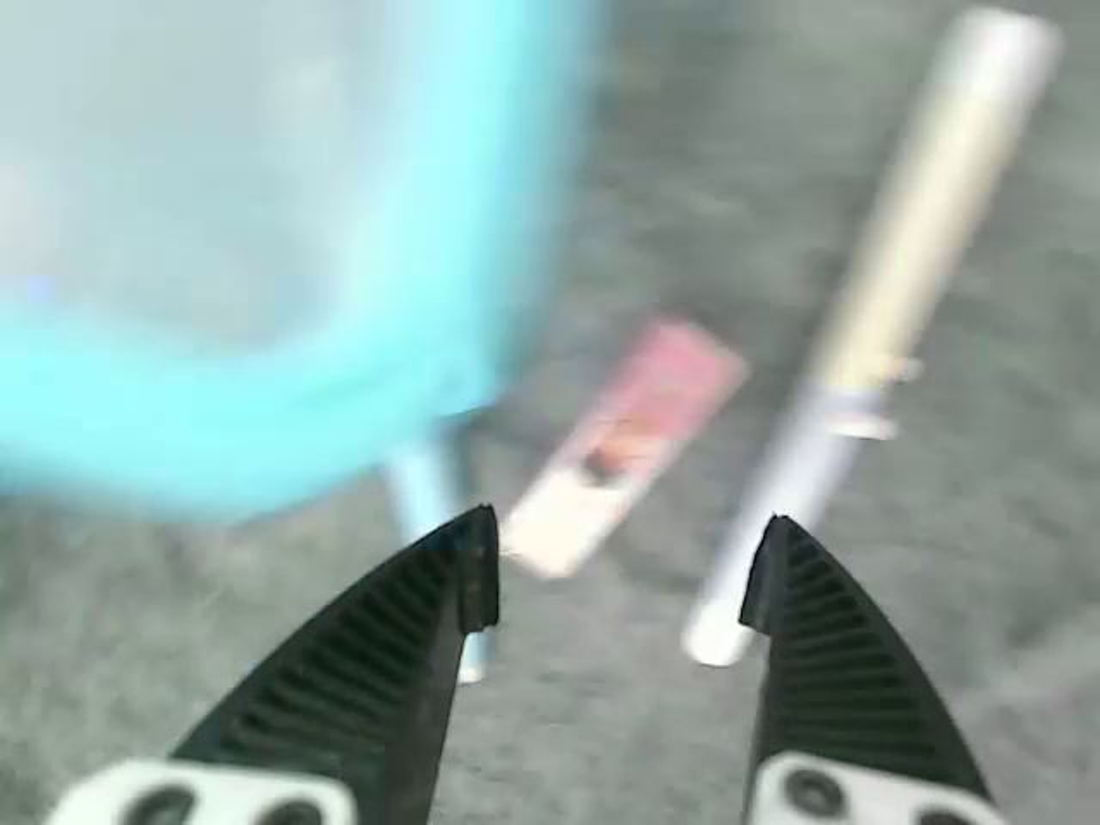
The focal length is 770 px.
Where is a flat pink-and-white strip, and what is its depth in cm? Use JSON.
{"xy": [628, 437], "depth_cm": 15.5}
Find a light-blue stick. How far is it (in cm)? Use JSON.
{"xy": [430, 501], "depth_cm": 17.1}
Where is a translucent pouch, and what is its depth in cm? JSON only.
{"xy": [258, 258], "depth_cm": 15.4}
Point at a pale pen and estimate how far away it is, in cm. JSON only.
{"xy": [877, 327], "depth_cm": 15.8}
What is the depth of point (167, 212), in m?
0.152
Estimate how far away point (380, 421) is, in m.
0.165
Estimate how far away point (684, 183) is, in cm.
14.9
